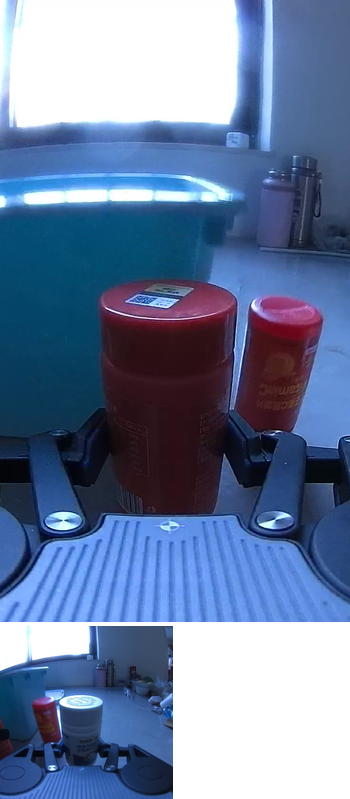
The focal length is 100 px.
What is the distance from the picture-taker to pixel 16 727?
0.195m

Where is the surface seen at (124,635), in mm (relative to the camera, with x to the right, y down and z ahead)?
(363, -710, 658)

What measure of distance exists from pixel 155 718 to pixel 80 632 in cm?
103.0

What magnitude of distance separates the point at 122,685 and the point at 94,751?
2.552 ft

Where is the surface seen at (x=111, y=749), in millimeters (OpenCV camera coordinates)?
(22, 33, 83)

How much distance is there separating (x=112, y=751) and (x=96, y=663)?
0.849 m

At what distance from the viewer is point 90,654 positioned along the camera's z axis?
0.872m

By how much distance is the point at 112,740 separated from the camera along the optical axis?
23.3cm

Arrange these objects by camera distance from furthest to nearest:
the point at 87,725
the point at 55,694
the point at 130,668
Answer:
the point at 130,668, the point at 55,694, the point at 87,725

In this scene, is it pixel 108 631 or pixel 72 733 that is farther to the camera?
pixel 108 631

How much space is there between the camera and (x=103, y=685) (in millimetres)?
768

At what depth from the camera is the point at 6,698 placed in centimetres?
15.4

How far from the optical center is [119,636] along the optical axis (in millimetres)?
668

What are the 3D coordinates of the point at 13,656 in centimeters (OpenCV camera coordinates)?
(-85.3, -69.0, 81.4)

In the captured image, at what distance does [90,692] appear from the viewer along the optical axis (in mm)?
629

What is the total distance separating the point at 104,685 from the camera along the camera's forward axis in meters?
0.771

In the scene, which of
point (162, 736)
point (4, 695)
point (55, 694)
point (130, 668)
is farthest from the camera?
point (130, 668)

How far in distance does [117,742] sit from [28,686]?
0.250 m

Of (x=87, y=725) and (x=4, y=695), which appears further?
(x=4, y=695)

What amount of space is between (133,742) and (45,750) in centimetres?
21.3

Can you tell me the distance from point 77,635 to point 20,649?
658 millimetres

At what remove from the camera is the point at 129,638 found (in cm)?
66.8

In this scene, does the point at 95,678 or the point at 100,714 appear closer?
the point at 100,714
